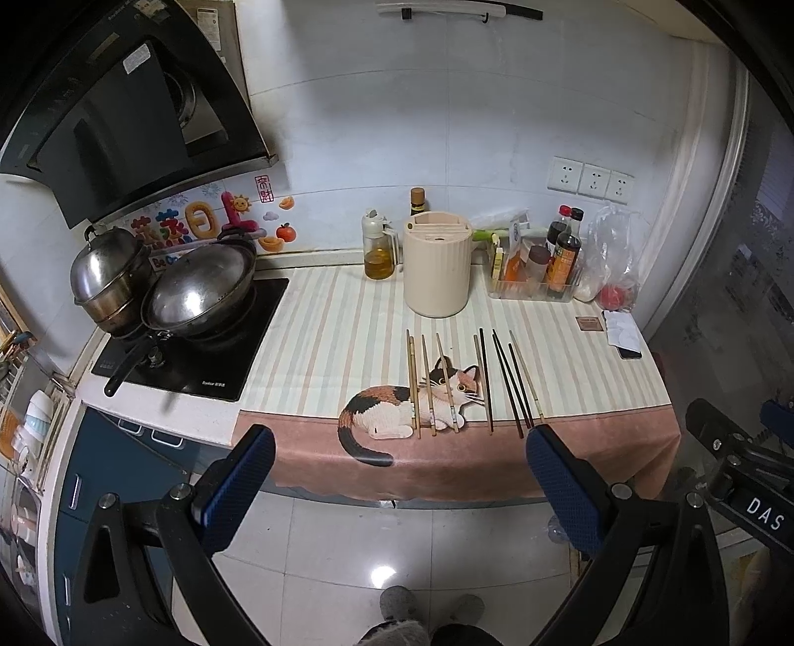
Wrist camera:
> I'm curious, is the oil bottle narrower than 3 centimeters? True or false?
false
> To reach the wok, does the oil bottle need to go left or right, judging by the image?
left
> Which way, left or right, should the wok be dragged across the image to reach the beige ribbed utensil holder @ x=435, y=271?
right
